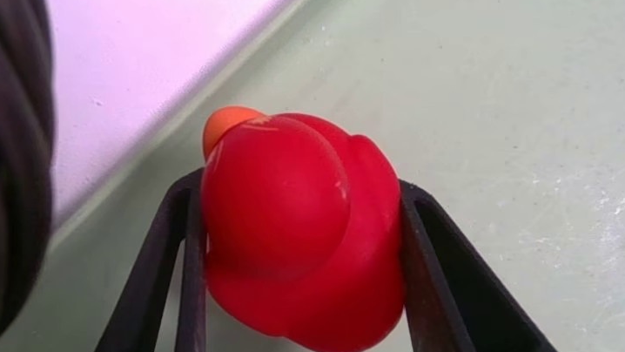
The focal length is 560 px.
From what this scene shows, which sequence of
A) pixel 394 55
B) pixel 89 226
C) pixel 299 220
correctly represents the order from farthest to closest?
1. pixel 394 55
2. pixel 89 226
3. pixel 299 220

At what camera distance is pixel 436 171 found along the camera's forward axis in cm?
15.5

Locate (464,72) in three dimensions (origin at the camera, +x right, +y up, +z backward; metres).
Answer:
(0.041, 0.028, -0.160)

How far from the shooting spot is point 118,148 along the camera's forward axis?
0.150 metres

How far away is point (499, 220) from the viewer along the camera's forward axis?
6.12 inches

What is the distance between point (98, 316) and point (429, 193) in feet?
0.306

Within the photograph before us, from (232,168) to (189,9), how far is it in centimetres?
6.3

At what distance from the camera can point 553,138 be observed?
160 mm

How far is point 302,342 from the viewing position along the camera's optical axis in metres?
0.134

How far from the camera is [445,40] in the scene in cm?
16.0

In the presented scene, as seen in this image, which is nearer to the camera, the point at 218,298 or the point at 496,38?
the point at 218,298

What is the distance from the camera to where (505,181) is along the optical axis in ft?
0.515

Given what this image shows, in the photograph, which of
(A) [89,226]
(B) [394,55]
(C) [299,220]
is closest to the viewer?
(C) [299,220]

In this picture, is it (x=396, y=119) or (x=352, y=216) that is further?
(x=396, y=119)

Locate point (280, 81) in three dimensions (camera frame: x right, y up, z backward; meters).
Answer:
(-0.009, 0.025, -0.153)

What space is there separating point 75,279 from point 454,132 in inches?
4.25

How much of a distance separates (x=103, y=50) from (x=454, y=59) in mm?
97

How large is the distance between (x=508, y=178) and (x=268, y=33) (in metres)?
0.075

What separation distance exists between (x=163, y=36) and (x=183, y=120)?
3.0 centimetres

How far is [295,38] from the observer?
0.153 meters

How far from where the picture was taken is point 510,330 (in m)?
0.097

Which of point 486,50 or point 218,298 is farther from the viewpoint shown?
point 486,50

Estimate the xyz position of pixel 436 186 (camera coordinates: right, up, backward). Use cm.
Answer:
(3.3, -0.3, -15.5)
